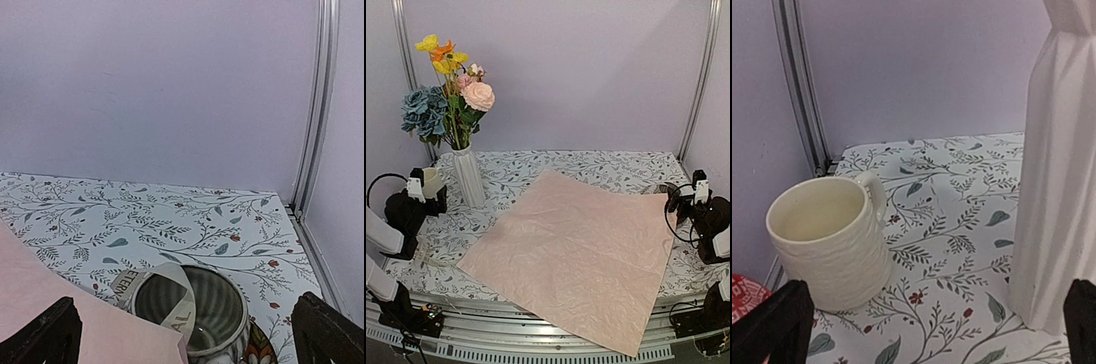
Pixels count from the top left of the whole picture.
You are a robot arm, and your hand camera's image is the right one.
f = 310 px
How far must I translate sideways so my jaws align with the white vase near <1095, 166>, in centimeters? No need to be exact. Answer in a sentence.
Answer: The TCP must translate sideways to align with the white vase near <1095, 166>, by 7 cm right.
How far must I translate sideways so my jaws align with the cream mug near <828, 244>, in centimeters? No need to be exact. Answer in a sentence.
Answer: The TCP must translate sideways to align with the cream mug near <828, 244>, by 8 cm left.
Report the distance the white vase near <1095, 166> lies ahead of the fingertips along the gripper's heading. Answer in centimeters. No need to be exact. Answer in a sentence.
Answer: The along-axis distance from the fingertips to the white vase near <1095, 166> works out to 5 cm.
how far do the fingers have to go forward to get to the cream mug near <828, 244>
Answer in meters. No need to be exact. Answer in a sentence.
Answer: Measured along the approach axis, the fingertips are short of the cream mug near <828, 244> by 0.09 m.
